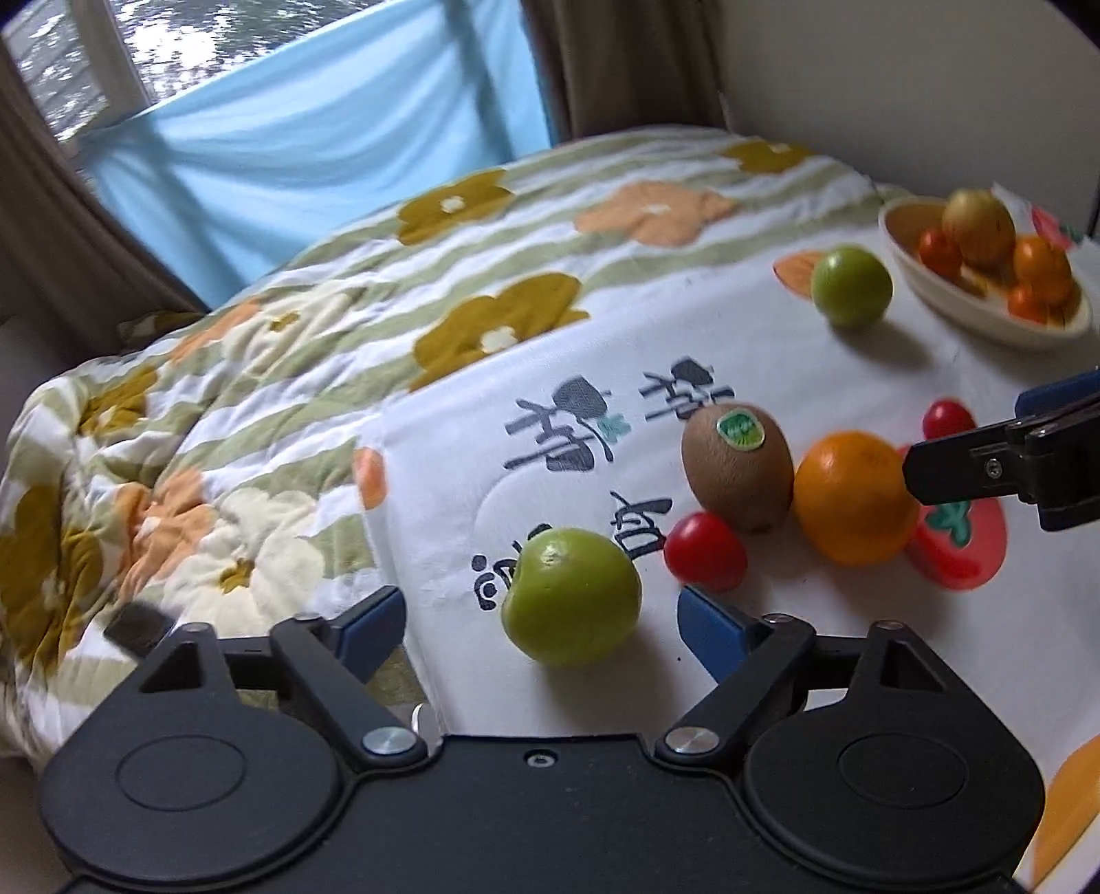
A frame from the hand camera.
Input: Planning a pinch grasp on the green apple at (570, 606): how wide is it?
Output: about 4.8 cm
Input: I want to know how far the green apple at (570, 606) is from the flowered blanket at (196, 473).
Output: about 75.8 cm
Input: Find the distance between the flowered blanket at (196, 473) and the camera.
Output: about 68.4 cm
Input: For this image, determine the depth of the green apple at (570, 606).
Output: about 17.3 cm
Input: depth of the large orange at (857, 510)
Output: about 16.7 cm
